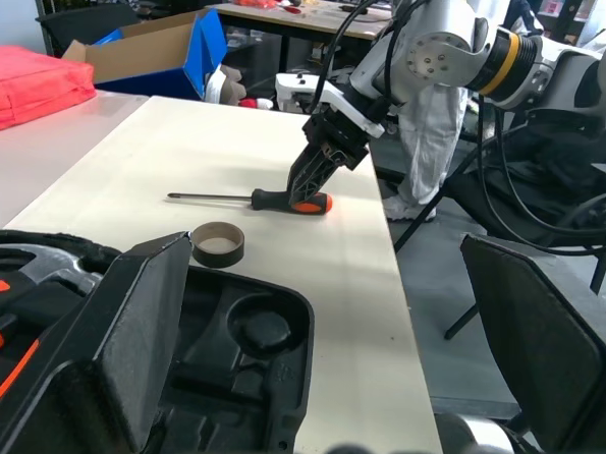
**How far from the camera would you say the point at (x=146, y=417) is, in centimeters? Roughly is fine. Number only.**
7

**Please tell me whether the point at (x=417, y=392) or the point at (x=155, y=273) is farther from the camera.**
point at (x=417, y=392)

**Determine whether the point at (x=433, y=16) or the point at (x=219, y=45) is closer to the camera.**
point at (x=433, y=16)

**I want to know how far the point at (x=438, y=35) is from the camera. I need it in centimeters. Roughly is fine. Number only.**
32

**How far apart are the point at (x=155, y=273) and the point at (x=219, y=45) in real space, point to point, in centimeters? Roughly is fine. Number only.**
117

